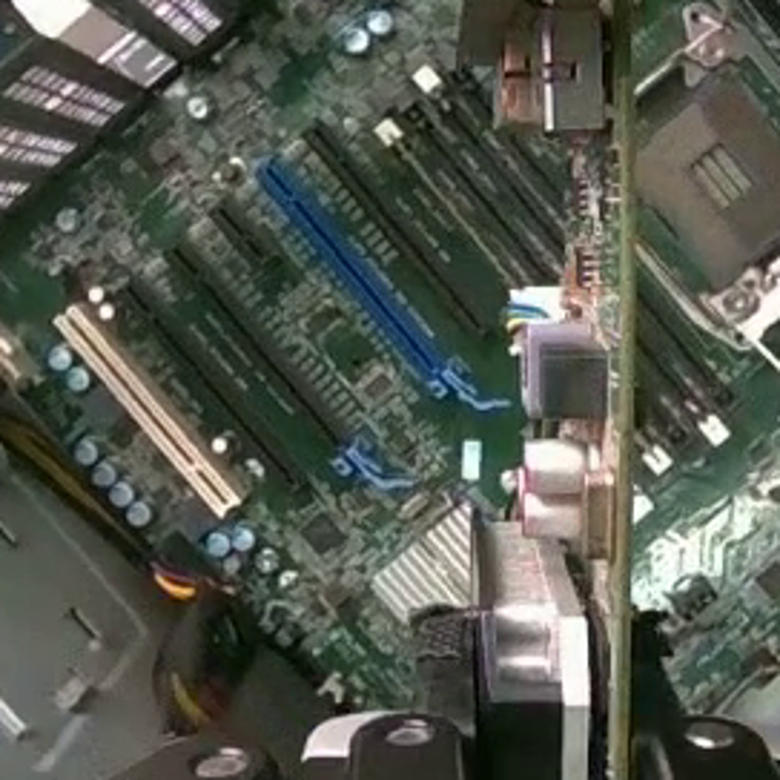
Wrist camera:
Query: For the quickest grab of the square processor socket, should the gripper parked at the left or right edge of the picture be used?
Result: right
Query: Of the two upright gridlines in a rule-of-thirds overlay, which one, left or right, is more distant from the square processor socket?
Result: left
